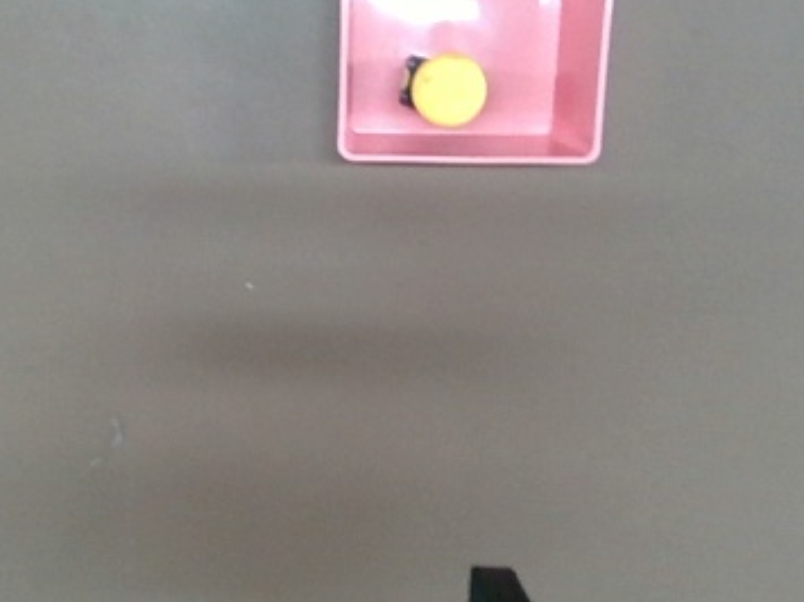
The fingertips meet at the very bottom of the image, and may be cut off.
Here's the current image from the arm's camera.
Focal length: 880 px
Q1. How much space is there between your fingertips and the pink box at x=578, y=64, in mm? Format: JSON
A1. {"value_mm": 429}

